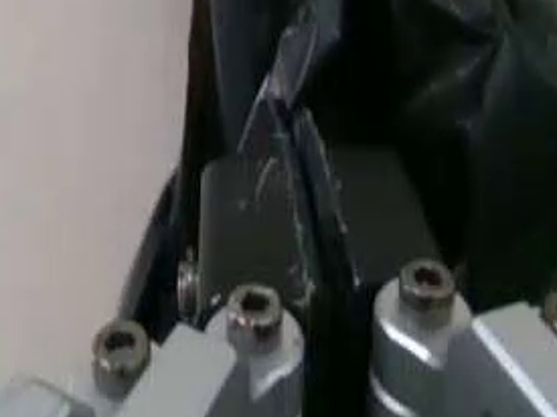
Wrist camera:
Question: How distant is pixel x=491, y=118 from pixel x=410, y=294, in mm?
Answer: They're about 47 mm apart.

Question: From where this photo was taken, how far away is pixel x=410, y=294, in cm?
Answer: 9.0 cm, roughly.

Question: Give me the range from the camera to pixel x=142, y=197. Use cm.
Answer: Somewhere near 30.0 cm.

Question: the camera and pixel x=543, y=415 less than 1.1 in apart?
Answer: No.

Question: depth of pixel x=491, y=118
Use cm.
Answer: The camera is 12.5 cm from pixel x=491, y=118.

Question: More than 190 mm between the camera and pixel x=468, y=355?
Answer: No.

